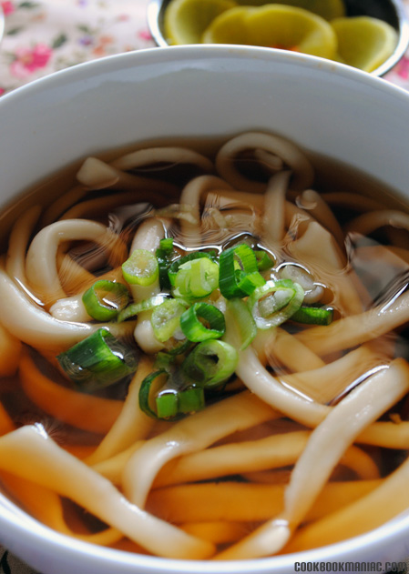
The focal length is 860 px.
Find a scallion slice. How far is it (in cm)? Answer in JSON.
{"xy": [97, 361], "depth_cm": 23.7}
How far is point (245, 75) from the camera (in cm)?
27.1
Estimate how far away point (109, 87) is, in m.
0.269
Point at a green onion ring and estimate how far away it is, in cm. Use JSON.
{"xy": [210, 363], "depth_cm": 23.4}
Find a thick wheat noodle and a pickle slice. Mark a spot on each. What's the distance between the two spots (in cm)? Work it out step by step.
Thick wheat noodle: pixel (247, 498), depth ≈ 22.3 cm
Pickle slice: pixel (274, 29), depth ≈ 36.0 cm
Offset across the image ≈ 16.3 cm
Depth offset = 36.0 − 22.3 = 13.7 cm
Straight-line distance = √(offset across the image² + depth offset²) = √(16.3² + 13.7²) = 21.3 cm
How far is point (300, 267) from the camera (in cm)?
26.6
